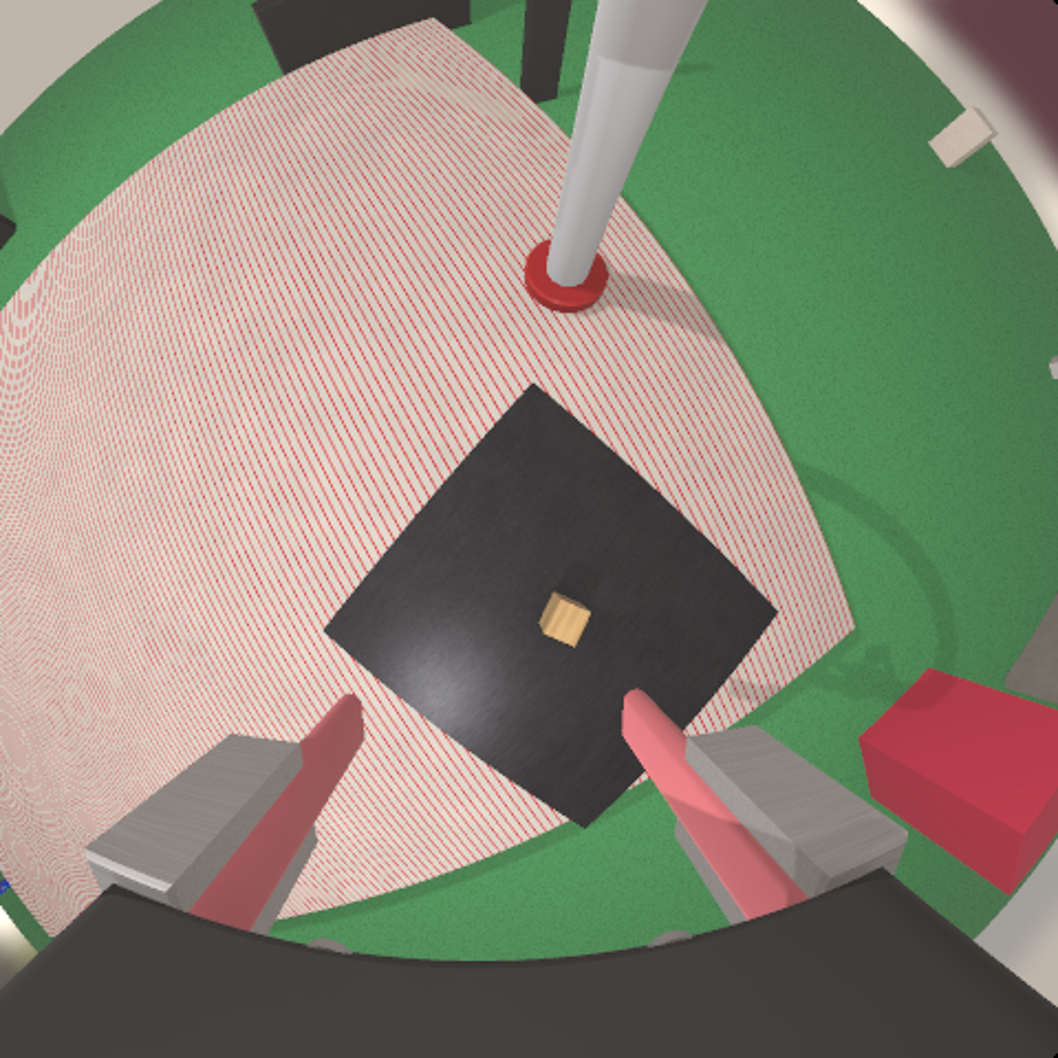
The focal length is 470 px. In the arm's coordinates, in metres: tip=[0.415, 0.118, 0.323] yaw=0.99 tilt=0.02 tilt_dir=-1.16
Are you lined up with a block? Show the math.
Block: at (565, 618)
Spot straight below the gripper: (494, 584)
Gap right in the picture ≈ 0.062 m
Gap up in the picture ≈ -0.026 m
Picture right, in the arm's axes = (cos(yaw), sin(yaw)) = (cos(0.99), sin(0.99)) = (0.549, 0.836)
Picture up, in the arm's axes = (-sin(yaw), cos(yaw)) = (-0.836, 0.549)
Move = gap right × picture right + gap up × picture up = 0.062 × (0.549, 0.836) + (-0.026) × (-0.836, 0.549) = (0.056, 0.038) m
Target = tip + move = (0.415, 0.118) + (0.056, 0.038) = (0.471, 0.156) m
Distance to move = √(0.056² + 0.038²) = 0.068 m
Lined up (within 0.02 m)? 0.068 ≥ 0.02, so no
